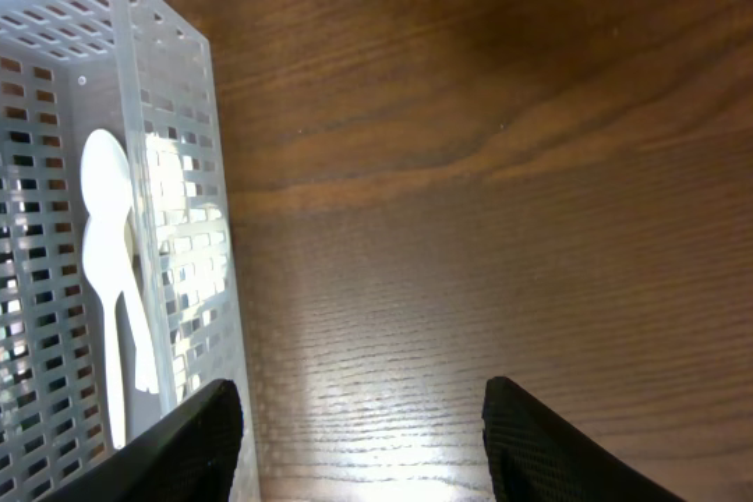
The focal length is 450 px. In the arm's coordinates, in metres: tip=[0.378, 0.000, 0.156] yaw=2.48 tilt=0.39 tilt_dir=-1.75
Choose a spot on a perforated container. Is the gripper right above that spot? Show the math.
Perforated container: at (38, 71)
Where the gripper would land: (412, 286)
Error right in the image ~ -0.235 m
Error up in the image ~ 0.131 m
Image right, in the arm's axes = (cos(yaw), sin(yaw)) = (cos(2.48), sin(2.48)) = (-0.789, 0.614)
Image up, in the arm's axes = (-sin(yaw), cos(yaw)) = (-0.614, -0.789)
Move = error right * image right + error up * image up = -0.235 * (-0.789, 0.614) + 0.131 * (-0.614, -0.789) = (0.105, -0.248) m
New position = tip + move = (0.378, 0.000) + (0.105, -0.248) = (0.483, -0.248) m
Distance to move = sqrt(0.105**2 + (-0.248)**2) = 0.269 m
Lined up (within 0.02 m)? 0.269 >= 0.02, so no
